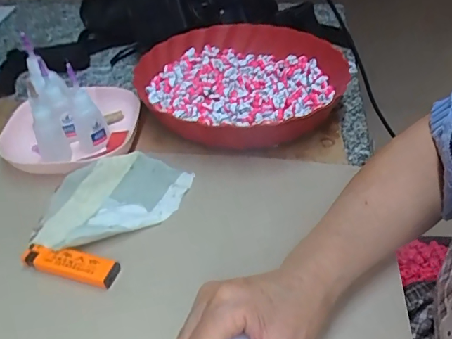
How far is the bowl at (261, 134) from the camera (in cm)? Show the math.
Opposite edges: (133, 78), (350, 78)
True size: about 26.2 cm
Apparent size = 350 - 133 = 217 px
Focal length: about 420 px
Depth = focal length * true size / apparent size = 420 * 26.2 / 217 = 50.7 cm
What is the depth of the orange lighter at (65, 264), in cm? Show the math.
Opposite edges: (24, 252), (116, 277)
True size: about 7.9 cm
Apparent size = sqrt((116 - 24)^2 + (277 - 252)^2) = 95 px
Depth = focal length * true size / apparent size = 420 * 7.9 / 95 = 34.9 cm
